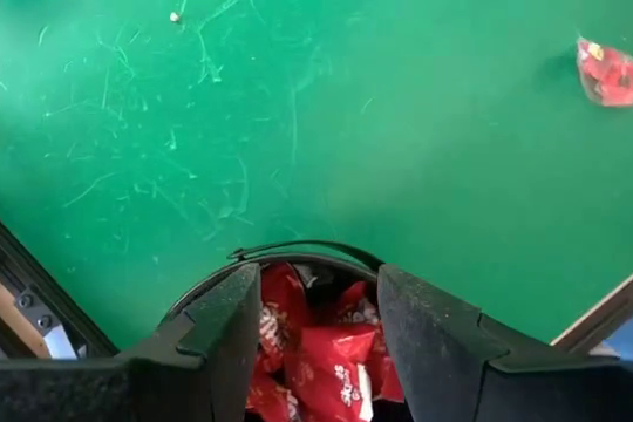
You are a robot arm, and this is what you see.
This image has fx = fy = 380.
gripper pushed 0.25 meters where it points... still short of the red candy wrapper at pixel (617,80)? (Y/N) N
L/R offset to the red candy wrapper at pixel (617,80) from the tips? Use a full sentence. The side-to-side move that centers the gripper on the red candy wrapper at pixel (617,80) is 0.216 meters right.
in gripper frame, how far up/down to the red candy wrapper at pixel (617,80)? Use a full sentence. The gripper's vertical error to the red candy wrapper at pixel (617,80), expressed in its own frame, is 0.054 meters up.
